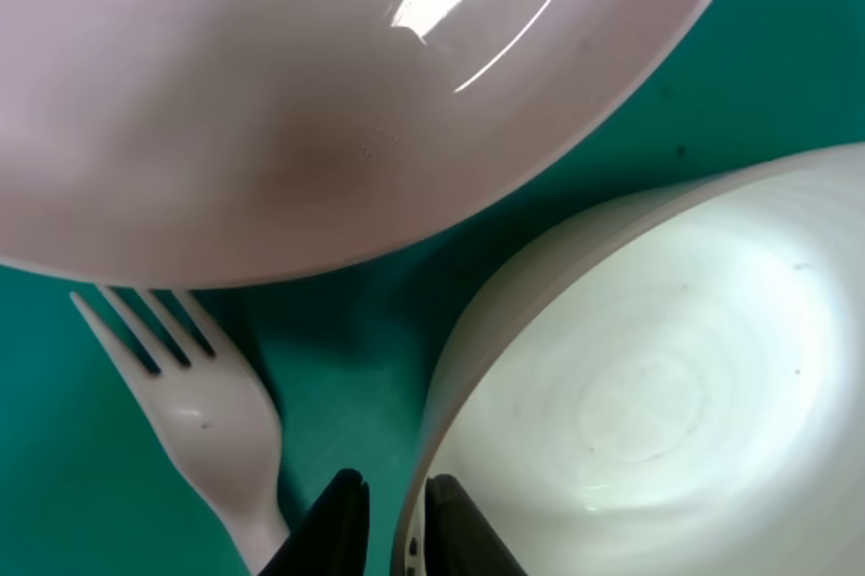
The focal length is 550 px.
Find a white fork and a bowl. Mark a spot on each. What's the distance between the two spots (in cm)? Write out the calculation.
White fork: pixel (204, 400), depth ~ 11.1 cm
Bowl: pixel (677, 422), depth ~ 12.5 cm
Difference across the image ~ 10.4 cm
Depth difference = 12.5 - 11.1 = 1.4 cm
Total distance = sqrt(difference across the image**2 + depth difference**2) = sqrt(10.4**2 + 1.4**2) = 10.5 cm
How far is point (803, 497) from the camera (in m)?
0.12
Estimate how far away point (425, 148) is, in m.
0.10
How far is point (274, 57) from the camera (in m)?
0.09
